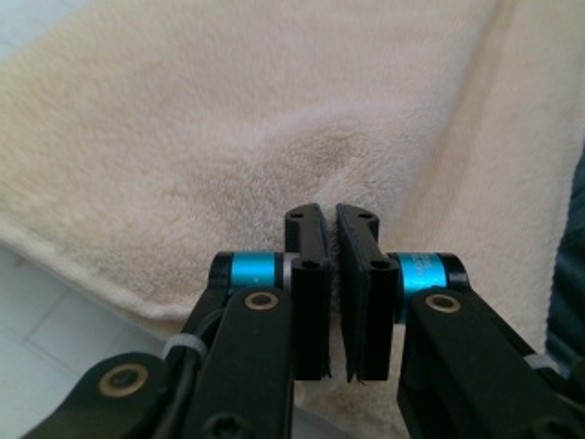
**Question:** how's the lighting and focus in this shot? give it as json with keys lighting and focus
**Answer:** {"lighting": "a bit dim", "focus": "slightly soft"}

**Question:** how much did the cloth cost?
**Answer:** i can't tell what it cost from a photo.

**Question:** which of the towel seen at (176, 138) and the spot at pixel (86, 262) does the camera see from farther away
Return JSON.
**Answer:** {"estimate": "towel seen at (176, 138)"}

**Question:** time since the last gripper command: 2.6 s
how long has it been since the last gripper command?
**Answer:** it's been 2.6 s since the last gripper command.

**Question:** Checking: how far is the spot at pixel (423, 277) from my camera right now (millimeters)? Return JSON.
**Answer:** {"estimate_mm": 81}

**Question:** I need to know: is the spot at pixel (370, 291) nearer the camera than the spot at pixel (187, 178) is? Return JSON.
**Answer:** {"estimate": true}

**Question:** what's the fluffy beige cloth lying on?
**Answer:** it's lying on a pale surface with thin grid-like lines.

